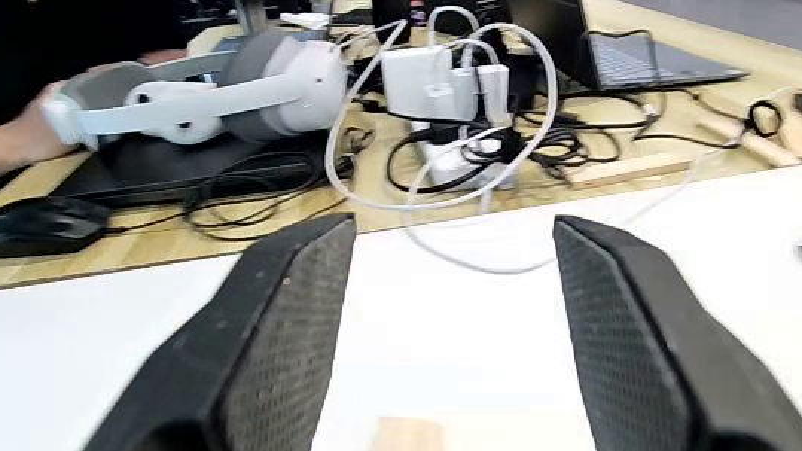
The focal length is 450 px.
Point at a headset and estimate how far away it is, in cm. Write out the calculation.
Location: (274, 90)
Edge pixels: (54, 130), (345, 69)
Size in pixels = √((345 − 54)² + (130 − 69)²) = 297 px
True size ≈ 28.1 cm
Distance = focal length × true size ÷ size in pixels = 450 × 28.1 ÷ 297 = 42.6 cm
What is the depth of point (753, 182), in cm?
38.0
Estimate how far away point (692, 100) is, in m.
0.55
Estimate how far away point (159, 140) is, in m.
0.47
